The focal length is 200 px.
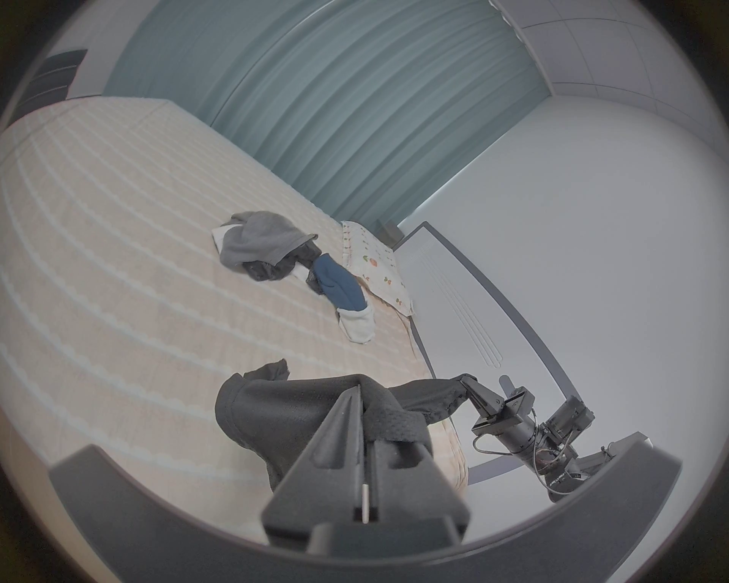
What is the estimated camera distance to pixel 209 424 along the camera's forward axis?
19.3 centimetres

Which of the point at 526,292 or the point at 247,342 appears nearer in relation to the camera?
the point at 247,342

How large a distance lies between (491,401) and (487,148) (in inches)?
79.31

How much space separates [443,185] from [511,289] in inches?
48.80

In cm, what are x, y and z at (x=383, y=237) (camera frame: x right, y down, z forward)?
(16.5, -45.3, 160.9)

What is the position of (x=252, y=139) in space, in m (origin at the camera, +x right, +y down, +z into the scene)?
(-0.804, -1.097, 1.087)

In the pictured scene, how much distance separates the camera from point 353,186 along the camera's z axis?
4.765 feet

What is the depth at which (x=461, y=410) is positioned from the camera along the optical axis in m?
0.618

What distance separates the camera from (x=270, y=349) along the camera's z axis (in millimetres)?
357

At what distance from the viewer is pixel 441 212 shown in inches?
53.48

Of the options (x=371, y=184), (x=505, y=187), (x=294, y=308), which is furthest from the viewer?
(x=371, y=184)

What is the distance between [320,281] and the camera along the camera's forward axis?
604mm

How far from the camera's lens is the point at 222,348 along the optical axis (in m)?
0.281

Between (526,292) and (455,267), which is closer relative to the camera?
(526,292)

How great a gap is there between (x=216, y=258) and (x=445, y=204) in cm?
151.1

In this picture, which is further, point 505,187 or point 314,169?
point 314,169

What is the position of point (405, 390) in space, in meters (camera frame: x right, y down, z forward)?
(0.061, 0.145, 0.266)

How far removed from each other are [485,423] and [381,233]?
1.580m

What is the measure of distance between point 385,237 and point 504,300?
1083 mm

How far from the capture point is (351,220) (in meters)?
1.697

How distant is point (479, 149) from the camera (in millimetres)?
1341

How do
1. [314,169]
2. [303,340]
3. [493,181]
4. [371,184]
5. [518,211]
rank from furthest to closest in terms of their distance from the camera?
[371,184] > [314,169] > [493,181] > [518,211] > [303,340]

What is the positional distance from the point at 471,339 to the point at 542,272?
1.370 feet
